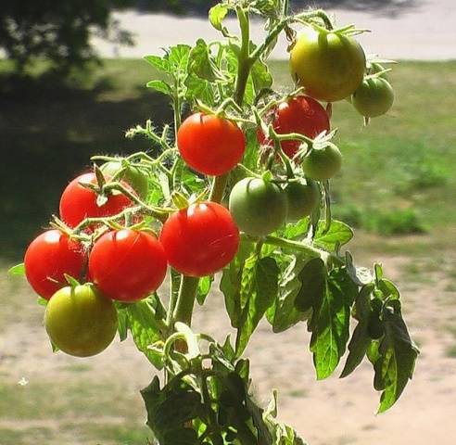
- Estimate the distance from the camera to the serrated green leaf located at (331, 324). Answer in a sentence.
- Seen from the camera, the serrated green leaf located at (331, 324) lies at a depth of 70.7 centimetres.
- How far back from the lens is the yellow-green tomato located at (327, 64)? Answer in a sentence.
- The yellow-green tomato located at (327, 64) appears at a camera distance of 66.0 centimetres.
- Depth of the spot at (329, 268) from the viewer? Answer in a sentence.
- Looking through the camera, the spot at (329, 268) is about 71.5 centimetres away.
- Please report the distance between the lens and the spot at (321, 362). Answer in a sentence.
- Along the camera's viewing axis, the spot at (321, 362) is 71.0 centimetres out.
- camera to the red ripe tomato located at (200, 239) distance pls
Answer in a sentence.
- The red ripe tomato located at (200, 239) appears at a camera distance of 65.0 centimetres.
